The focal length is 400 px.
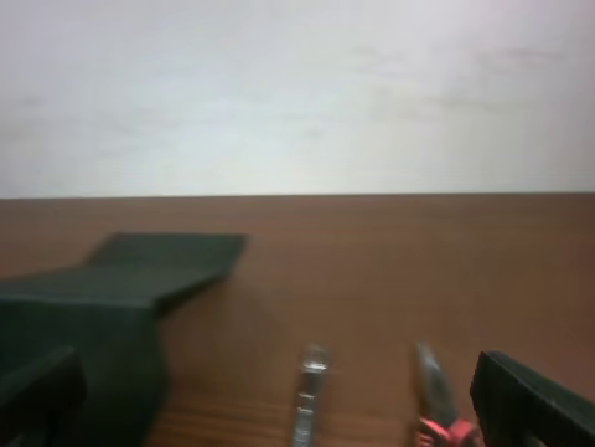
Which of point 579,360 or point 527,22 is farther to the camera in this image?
point 527,22

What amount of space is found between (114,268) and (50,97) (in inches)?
13.87

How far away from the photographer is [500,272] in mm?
428

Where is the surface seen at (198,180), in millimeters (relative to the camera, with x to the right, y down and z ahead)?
(-166, -72, 667)

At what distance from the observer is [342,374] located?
32.1cm

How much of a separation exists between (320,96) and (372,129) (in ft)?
0.29

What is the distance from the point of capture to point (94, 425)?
231mm

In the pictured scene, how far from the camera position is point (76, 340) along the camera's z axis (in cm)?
30.4

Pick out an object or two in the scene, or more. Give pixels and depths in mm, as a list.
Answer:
- container [71, 311]: 294 mm
- pliers [435, 395]: 282 mm
- wrench [310, 388]: 309 mm

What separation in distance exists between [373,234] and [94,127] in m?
0.48

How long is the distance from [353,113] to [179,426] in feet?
1.50

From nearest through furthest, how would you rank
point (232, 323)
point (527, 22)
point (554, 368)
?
point (554, 368) → point (232, 323) → point (527, 22)

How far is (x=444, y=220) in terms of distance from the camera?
542mm

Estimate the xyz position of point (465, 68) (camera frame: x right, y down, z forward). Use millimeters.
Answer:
(221, -204, 539)

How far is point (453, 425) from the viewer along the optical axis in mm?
261

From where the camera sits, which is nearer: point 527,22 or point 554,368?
point 554,368

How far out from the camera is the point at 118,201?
2.242 ft

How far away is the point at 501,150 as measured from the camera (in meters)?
0.58
